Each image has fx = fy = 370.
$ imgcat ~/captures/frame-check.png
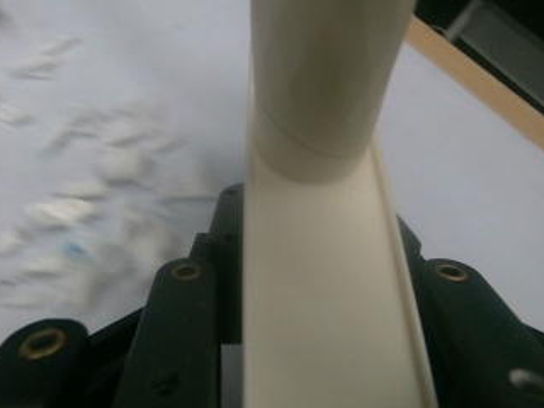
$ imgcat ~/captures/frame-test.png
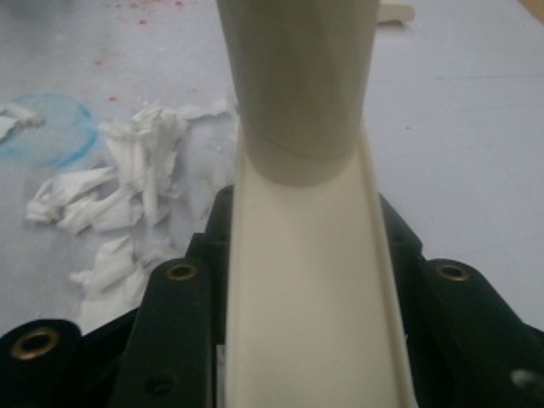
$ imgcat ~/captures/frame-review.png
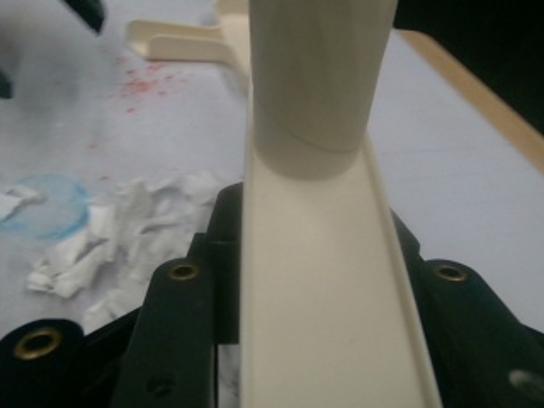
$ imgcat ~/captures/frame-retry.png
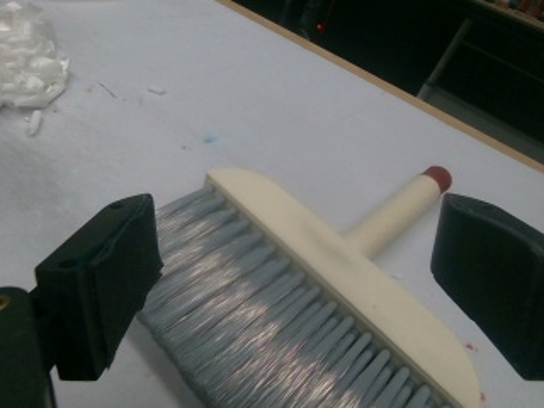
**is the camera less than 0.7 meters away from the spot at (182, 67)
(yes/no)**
yes

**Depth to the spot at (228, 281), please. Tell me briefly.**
That's 0.159 meters.

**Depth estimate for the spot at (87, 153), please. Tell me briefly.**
It's roughly 0.214 meters from the lens.

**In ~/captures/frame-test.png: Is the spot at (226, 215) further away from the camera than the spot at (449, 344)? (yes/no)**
yes

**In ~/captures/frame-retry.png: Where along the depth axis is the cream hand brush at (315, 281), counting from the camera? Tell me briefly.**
0.168 meters, roughly.

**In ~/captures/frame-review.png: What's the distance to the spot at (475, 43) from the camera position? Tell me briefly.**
1.382 meters or so.

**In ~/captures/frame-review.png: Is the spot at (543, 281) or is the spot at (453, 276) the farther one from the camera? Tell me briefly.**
The spot at (543, 281) is farther.

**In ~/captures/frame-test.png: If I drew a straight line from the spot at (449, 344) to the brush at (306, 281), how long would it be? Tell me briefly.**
It's about 0.027 meters.

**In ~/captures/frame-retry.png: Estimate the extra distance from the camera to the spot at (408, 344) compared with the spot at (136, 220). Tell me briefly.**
My estimate is 0.068 meters.

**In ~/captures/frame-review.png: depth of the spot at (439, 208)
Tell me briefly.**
Maybe 0.269 meters.

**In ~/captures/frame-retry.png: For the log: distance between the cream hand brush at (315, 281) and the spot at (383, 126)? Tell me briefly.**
Roughly 0.244 meters.

